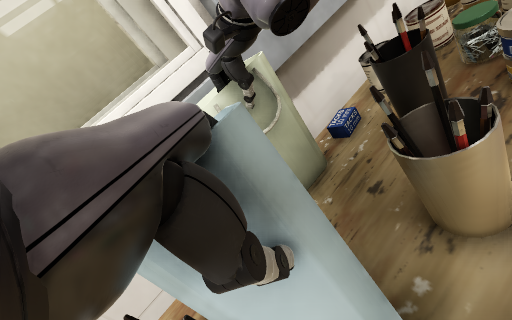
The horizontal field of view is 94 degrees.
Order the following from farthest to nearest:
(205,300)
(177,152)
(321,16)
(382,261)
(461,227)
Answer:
(321,16) > (382,261) > (461,227) > (205,300) > (177,152)

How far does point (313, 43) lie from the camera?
769mm

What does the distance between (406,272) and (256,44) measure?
568mm

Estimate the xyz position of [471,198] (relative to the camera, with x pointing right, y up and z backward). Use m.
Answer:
(0.231, -0.041, -0.256)

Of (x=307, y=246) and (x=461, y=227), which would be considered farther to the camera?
(x=461, y=227)

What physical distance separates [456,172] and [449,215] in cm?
8.1

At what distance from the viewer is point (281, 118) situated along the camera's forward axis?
48.9 cm

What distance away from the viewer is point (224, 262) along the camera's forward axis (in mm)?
86

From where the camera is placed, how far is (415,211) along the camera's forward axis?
0.367m

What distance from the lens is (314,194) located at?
0.537 metres

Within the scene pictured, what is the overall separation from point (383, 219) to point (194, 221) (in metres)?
0.396

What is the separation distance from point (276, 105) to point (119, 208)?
1.469 ft

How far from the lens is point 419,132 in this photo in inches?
12.41

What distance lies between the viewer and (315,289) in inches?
6.68

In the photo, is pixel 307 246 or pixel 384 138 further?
pixel 384 138

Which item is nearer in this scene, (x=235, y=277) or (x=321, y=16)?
(x=235, y=277)

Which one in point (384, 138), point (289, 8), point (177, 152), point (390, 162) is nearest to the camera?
point (177, 152)

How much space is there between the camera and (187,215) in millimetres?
74

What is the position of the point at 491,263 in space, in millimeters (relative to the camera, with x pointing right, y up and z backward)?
(266, -117, -270)

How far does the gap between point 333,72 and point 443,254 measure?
667mm

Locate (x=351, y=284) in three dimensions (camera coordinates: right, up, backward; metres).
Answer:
(0.072, -0.093, -0.179)

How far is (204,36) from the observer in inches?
10.01

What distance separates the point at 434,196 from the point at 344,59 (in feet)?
2.267
